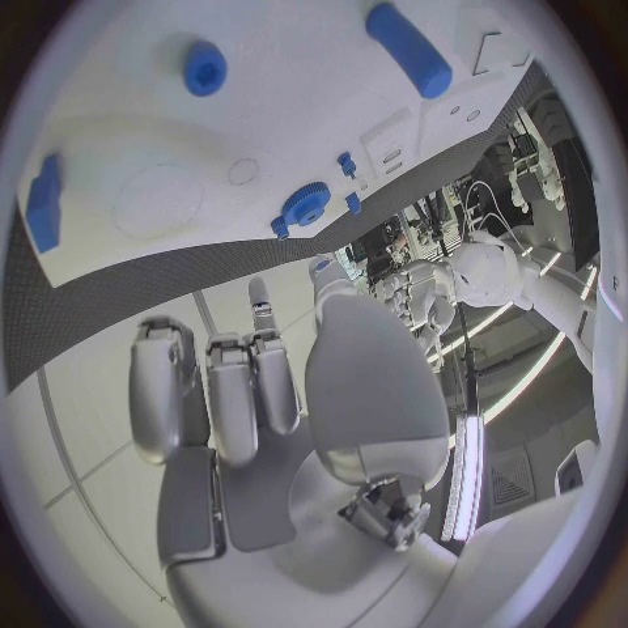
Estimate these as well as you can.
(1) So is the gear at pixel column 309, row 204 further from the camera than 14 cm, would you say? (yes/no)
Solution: yes
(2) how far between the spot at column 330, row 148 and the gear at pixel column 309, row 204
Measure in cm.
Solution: about 6.2 cm
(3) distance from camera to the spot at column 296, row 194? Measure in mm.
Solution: about 174 mm
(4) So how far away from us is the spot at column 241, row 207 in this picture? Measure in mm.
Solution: about 150 mm
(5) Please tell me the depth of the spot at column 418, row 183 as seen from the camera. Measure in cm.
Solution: about 33.7 cm
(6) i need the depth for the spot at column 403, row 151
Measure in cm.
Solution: about 16.6 cm
